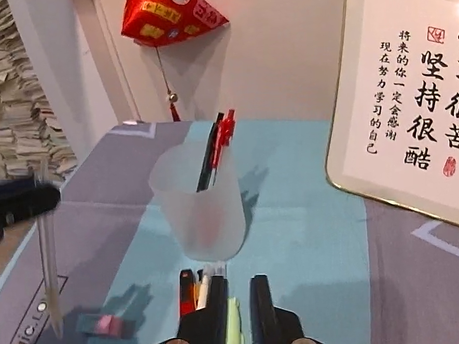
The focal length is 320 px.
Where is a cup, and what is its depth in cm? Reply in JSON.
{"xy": [206, 220], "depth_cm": 26.9}
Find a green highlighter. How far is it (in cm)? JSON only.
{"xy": [235, 340], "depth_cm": 23.8}
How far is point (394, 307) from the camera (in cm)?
24.1
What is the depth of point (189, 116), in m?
0.765
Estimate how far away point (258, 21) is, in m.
0.549
